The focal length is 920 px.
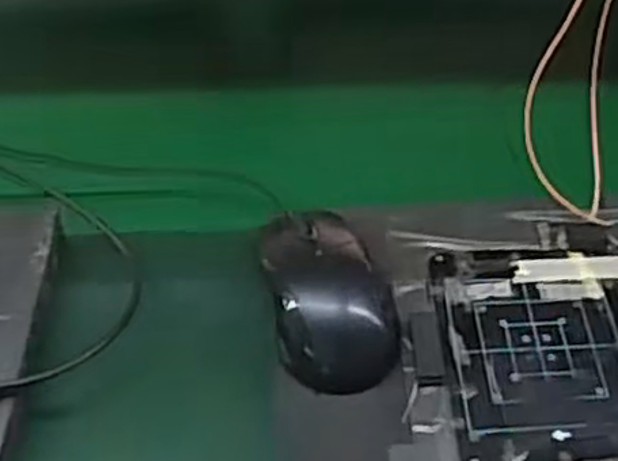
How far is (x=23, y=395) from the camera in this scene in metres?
0.497

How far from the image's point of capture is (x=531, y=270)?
0.520 meters

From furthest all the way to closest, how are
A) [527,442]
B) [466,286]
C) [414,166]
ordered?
[414,166]
[466,286]
[527,442]

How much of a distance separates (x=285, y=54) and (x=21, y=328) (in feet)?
1.293

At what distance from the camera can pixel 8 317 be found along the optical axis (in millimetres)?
502

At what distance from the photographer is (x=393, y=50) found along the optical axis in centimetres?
77.7

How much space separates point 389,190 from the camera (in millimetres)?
795

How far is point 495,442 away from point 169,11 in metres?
0.519

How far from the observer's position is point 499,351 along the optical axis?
1.599 ft

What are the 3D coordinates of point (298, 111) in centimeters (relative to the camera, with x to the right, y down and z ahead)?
(-0.9, -10.6, 81.3)

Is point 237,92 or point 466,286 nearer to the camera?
point 466,286

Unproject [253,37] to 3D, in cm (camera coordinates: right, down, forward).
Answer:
(-5.0, -17.3, 81.2)

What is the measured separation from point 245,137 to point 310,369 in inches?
15.00

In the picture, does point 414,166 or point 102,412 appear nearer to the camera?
point 102,412

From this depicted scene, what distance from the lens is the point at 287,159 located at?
2.686 feet

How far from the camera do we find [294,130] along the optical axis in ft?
2.676

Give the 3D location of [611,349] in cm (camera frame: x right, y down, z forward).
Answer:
(16.4, 6.4, 49.0)

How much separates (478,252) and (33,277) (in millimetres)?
247

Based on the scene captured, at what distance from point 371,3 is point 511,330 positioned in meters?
0.381

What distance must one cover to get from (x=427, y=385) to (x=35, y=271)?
0.221 meters

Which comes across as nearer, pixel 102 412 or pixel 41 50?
pixel 102 412

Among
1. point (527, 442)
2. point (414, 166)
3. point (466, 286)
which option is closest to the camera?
point (527, 442)

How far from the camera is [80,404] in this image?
0.500 metres
